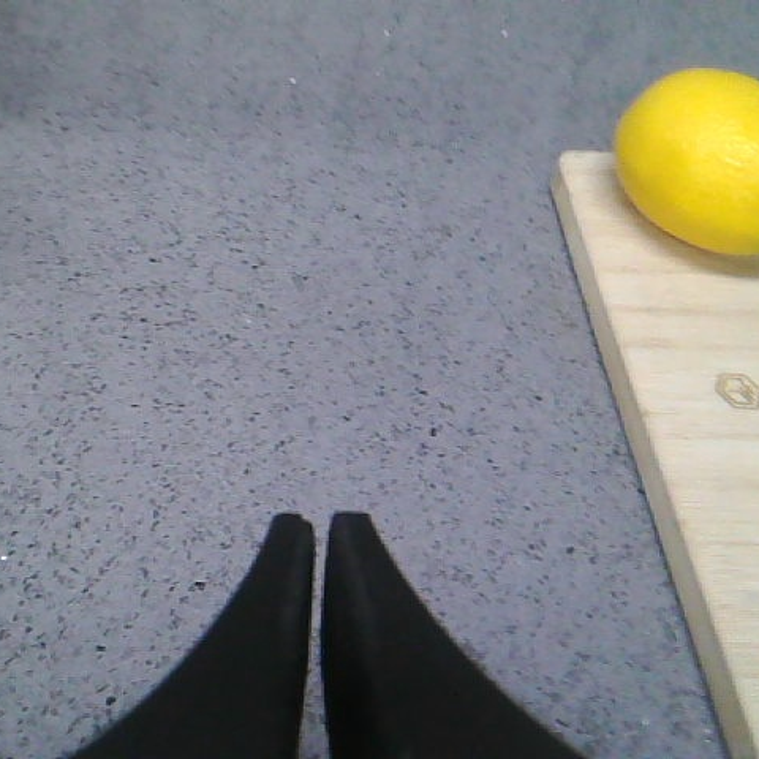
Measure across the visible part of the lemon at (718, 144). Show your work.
Real size ≈ 7.2 cm
Opposite edges: (718, 70), (718, 252)
Size in the image = 252 − 70 = 182 px
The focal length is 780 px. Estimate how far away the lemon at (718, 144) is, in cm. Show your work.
Distance = focal length × real size ÷ size in the image = 780 × 7.2 ÷ 182 = 30.9 cm
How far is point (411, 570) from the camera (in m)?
0.262
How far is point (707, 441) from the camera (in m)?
0.278
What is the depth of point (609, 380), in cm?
31.2
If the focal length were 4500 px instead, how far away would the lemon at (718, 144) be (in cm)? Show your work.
Distance = focal length × real size ÷ size in the image = 4500 × 7.2 ÷ 182 = 178.0 cm
